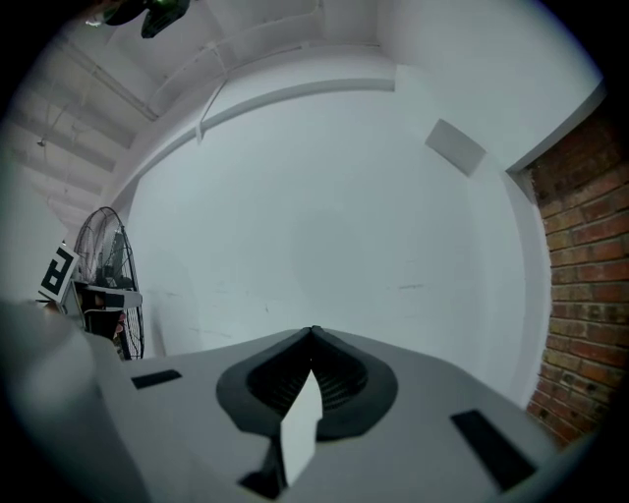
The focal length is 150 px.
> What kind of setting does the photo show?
It shows an indoor space with a large plain white wall and exposed beams and pipes overhead.
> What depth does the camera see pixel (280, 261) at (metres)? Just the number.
0.478
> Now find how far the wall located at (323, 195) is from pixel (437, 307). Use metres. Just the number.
0.521
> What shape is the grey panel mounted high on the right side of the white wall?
It is a flat four-sided shape, roughly a rectangle.
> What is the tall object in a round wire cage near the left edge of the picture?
It looks like a large fan with a wire cage.
